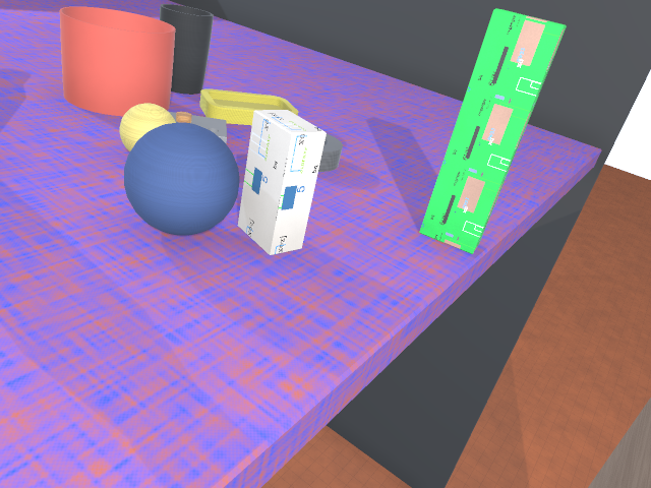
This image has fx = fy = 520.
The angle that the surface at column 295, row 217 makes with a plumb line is 0 deg.
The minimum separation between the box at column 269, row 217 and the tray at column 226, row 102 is 20.5 centimeters.
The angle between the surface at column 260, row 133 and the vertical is 0 deg.
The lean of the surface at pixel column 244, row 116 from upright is 0 deg.
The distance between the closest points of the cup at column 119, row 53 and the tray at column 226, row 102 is 3.2 centimeters.
